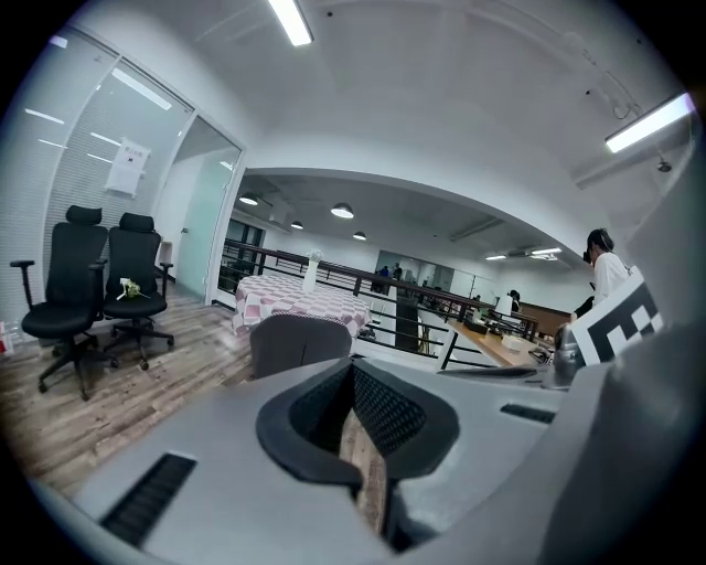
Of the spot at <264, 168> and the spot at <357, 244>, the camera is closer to the spot at <264, 168>.
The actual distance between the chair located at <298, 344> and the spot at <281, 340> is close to 0.06 meters.
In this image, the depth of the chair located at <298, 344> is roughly 0.58 meters.
